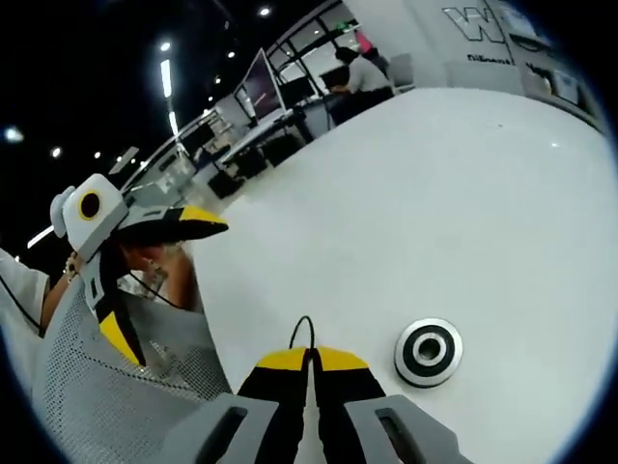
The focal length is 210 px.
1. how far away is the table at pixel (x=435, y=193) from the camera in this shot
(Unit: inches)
About 7.6 in.
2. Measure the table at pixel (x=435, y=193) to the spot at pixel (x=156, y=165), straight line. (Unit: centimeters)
About 557.0 cm, straight-line.
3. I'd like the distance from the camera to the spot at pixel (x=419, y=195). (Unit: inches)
Approximately 8.0 in.
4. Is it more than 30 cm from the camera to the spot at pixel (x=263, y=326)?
No.
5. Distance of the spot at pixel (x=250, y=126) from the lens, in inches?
The camera is 169.2 in from the spot at pixel (x=250, y=126).
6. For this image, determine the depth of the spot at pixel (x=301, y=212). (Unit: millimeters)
Approximately 290 mm.
